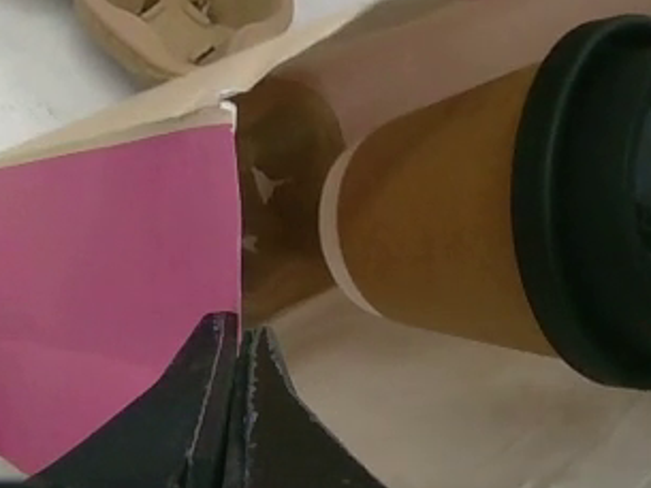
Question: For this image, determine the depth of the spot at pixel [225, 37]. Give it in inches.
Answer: 19.0

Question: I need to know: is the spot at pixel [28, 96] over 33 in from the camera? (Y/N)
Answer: N

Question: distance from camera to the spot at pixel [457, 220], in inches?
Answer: 7.5

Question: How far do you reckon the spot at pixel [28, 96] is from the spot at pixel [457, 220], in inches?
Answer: 13.1

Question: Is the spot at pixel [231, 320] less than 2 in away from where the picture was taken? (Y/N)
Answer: N

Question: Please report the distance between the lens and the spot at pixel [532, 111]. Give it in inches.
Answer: 6.8

